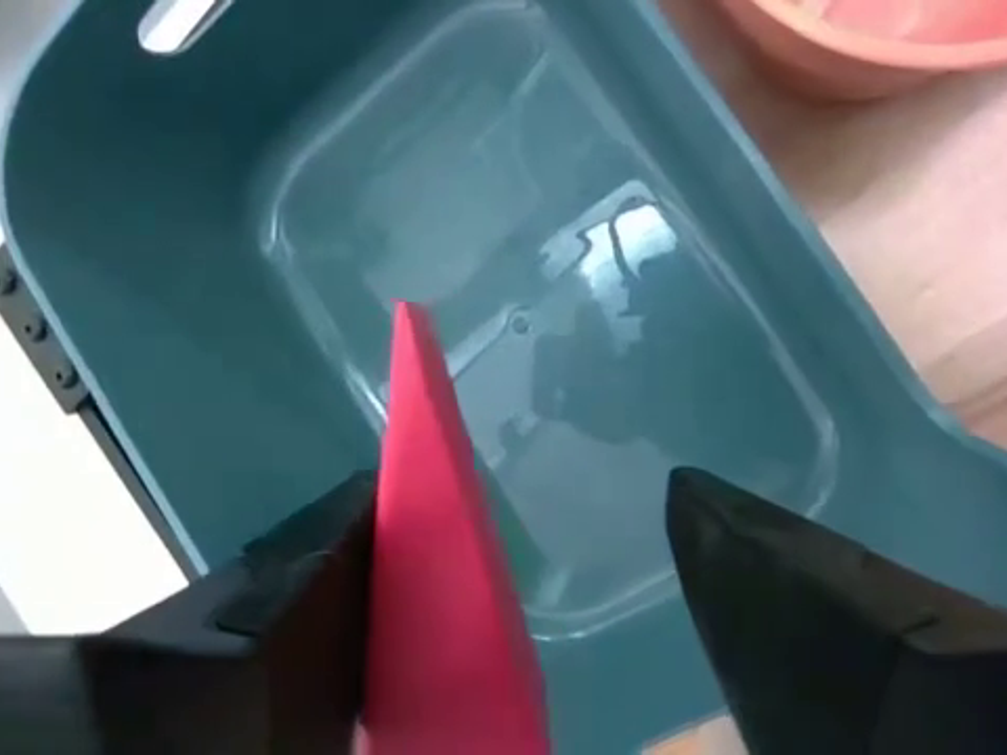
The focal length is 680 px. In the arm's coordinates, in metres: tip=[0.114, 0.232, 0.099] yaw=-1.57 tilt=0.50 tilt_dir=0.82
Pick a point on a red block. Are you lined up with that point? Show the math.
Red block: at (418, 483)
Where the gripper would land: (526, 502)
Error right in the image ≈ -0.007 m
Error up in the image ≈ 0.006 m
Image right, in the arm's axes = (cos(yaw), sin(yaw)) = (cos(-1.57), sin(-1.57)) = (0.001, -1.000)
Image up, in the arm's axes = (-sin(yaw), cos(yaw)) = (1.000, 0.001)
Move = error right · image right + error up · image up = -0.007 · (0.001, -1.000) + 0.006 · (1.000, 0.001) = (0.006, 0.007) m
New position = tip + move = (0.114, 0.232) + (0.006, 0.007) = (0.120, 0.239) m
Length of the move = √(0.006² + 0.007²) = 0.009 m
Lined up (within 0.02 m)? 0.009 < 0.02, so yes
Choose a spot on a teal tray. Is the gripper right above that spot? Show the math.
Teal tray: at (103, 252)
Where the gripper would land: (526, 502)
Error right in the image ≈ -0.115 m
Error up in the image ≈ 0.051 m
Image right, in the arm's axes = (cos(yaw), sin(yaw)) = (cos(-1.57), sin(-1.57)) = (0.001, -1.000)
Image up, in the arm's axes = (-sin(yaw), cos(yaw)) = (1.000, 0.001)
Move = error right · image right + error up · image up = -0.115 · (0.001, -1.000) + 0.051 · (1.000, 0.001) = (0.051, 0.115) m
New position = tip + move = (0.114, 0.232) + (0.051, 0.115) = (0.165, 0.347) m
Length of the move = √(0.051² + 0.115²) = 0.126 m
Lined up (within 0.02 m)? 0.126 ≥ 0.02, so no
